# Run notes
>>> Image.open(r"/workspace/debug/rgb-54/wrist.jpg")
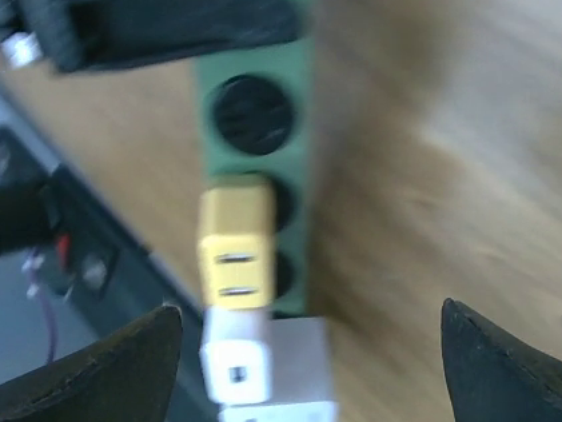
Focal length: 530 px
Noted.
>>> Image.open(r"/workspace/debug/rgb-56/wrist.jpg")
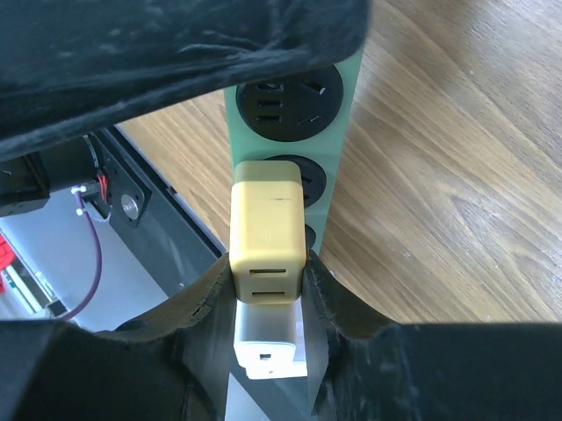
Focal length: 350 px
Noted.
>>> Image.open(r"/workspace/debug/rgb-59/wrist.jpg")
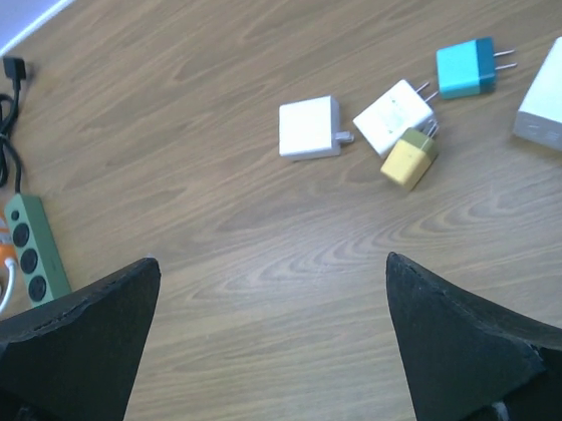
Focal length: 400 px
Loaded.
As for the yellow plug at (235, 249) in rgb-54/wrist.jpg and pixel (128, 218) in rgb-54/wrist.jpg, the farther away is pixel (128, 218) in rgb-54/wrist.jpg.
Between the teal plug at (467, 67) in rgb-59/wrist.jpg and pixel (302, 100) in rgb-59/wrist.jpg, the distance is 16.5 cm.
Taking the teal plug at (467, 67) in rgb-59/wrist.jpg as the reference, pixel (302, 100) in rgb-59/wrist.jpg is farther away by 9.6 cm.
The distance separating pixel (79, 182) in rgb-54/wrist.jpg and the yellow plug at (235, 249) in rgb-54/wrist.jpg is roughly 32.8 cm.
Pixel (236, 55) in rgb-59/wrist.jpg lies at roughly 47.9 cm from the camera.
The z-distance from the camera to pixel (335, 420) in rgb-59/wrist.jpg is 36.5 cm.
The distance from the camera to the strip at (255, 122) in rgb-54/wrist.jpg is 22.3 cm.
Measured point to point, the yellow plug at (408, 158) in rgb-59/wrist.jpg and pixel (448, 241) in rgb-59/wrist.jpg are 8.3 cm apart.
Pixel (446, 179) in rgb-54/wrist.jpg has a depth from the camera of 25.5 cm.
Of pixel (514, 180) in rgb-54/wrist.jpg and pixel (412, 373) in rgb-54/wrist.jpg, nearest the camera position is pixel (514, 180) in rgb-54/wrist.jpg.
